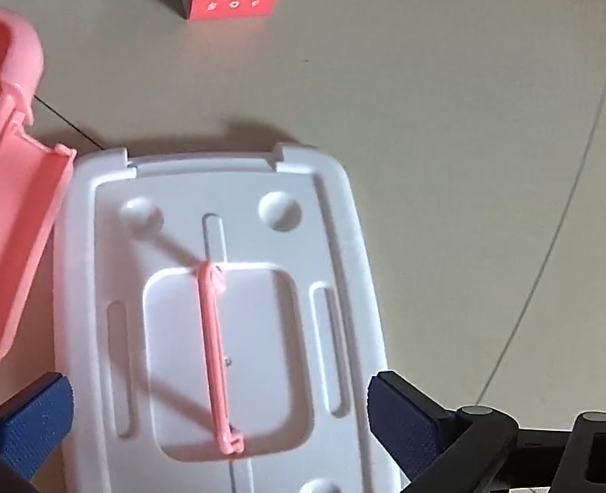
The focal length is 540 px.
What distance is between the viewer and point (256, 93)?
40.1 cm

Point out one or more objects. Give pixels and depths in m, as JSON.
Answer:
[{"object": "lid", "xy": [322, 266], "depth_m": 0.347}, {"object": "bin", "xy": [12, 207], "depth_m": 0.195}]

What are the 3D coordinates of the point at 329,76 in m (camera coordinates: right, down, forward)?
(0.023, -0.134, 0.425)

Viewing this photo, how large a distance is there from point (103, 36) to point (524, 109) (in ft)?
1.222

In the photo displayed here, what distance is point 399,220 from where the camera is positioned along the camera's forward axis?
0.396m

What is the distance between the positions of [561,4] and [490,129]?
0.878 ft

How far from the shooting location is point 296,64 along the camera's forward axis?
1.381ft

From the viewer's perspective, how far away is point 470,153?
0.438 meters

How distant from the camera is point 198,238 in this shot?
33.2 centimetres

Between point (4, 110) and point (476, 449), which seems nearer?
point (476, 449)

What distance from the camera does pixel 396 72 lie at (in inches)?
17.59

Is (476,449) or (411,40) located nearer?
(476,449)

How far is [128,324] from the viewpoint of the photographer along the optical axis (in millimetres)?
303

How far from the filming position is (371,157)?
40.9 cm

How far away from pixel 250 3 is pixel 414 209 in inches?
8.05

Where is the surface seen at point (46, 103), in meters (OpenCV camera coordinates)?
(-0.180, -0.103, 0.354)

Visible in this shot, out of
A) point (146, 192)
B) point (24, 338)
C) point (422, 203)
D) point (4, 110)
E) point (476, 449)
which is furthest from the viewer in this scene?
point (422, 203)

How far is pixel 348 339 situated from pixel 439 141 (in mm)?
189
